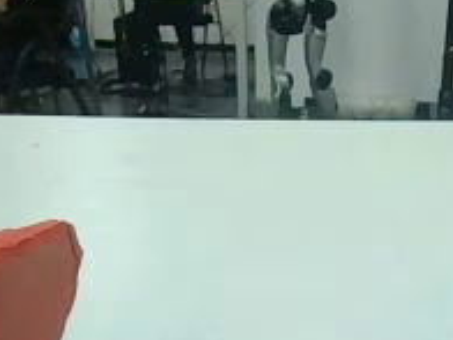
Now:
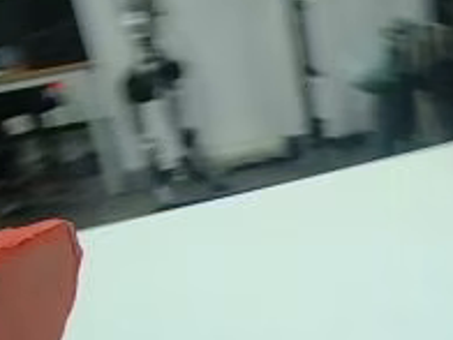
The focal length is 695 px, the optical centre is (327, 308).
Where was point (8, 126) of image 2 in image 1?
[160, 31]
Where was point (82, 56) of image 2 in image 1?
out of view
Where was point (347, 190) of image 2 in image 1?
out of view
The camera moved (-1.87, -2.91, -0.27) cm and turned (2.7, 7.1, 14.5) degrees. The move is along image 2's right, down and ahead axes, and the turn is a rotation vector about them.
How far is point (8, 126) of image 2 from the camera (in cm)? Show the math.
In image 1: (160, 31)
Lens distortion: small
Without the rotation = (160, 31) rotated by (-2.7, -7.1, -14.5) degrees = (7, 119)
Parallax in y = 119 - 126 = -7 px, too small to triangulate
Depth by eye ≈ 363.3 cm
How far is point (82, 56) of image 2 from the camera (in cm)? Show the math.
In image 1: out of view, so can't triangulate
Depth by eye ≈ 328.0 cm
